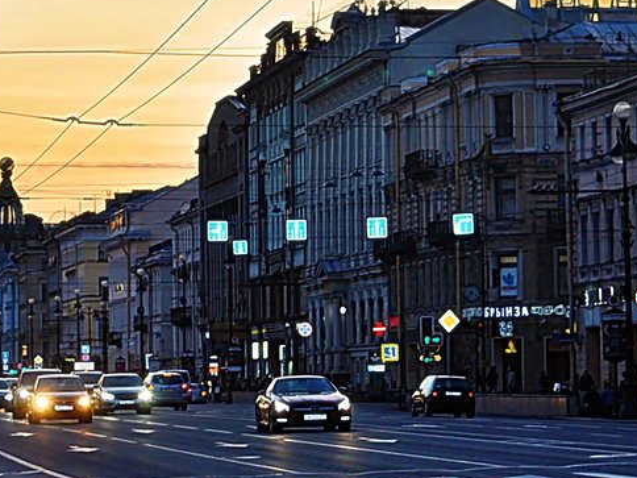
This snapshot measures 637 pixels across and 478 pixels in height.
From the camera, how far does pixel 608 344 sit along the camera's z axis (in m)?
76.1

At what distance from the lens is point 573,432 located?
56.3 meters

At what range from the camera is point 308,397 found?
59341mm

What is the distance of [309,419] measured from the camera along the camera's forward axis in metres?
59.0

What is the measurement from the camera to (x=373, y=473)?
35197 millimetres

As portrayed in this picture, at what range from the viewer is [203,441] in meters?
53.0

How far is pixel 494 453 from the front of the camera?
1656 inches
